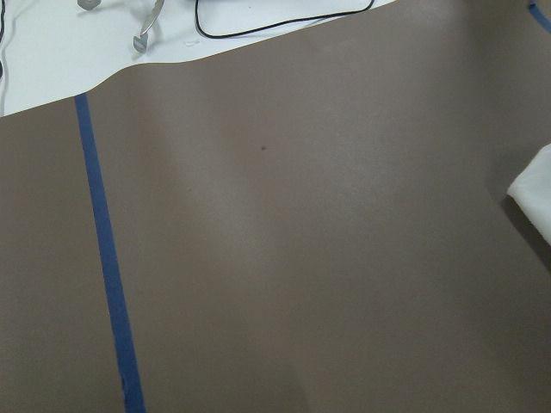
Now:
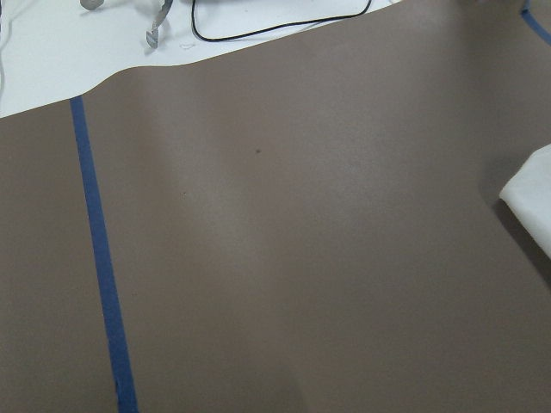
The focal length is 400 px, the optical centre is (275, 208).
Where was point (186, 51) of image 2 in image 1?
[190, 48]
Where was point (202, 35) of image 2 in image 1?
[206, 32]
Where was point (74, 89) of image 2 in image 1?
[77, 87]
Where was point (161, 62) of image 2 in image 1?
[165, 59]
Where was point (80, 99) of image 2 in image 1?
[85, 96]
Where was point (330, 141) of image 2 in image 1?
[335, 138]
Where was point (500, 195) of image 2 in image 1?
[508, 192]
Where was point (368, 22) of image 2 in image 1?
[374, 17]
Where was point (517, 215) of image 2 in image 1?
[526, 212]
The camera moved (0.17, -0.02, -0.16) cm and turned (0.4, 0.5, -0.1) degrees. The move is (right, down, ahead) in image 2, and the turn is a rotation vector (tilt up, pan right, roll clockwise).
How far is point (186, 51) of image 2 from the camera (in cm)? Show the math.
Match in image 1: (190, 48)
Lens distortion: small
With the camera's turn undone = (190, 48) rotated by (-0.4, -0.5, 0.1) degrees = (187, 51)
Parallax in x = 187 − 186 = 1 px, too small to triangulate
Estimated depth ≈ 52.9 cm
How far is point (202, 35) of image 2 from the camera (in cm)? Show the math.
Match in image 1: (206, 32)
Lens distortion: small
With the camera's turn undone = (206, 32) rotated by (-0.4, -0.5, 0.1) degrees = (203, 35)
Parallax in x = 203 − 202 = 1 px, too small to triangulate
Estimated depth ≈ 54.4 cm
